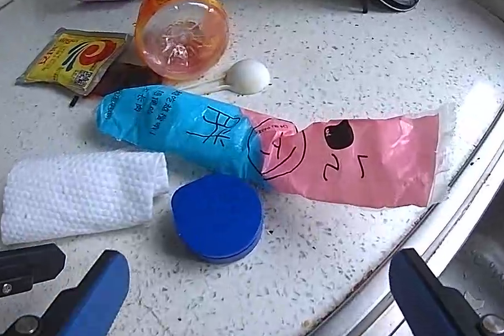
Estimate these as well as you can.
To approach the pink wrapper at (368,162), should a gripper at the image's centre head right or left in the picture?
right
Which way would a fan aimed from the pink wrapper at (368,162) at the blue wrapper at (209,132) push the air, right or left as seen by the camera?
left
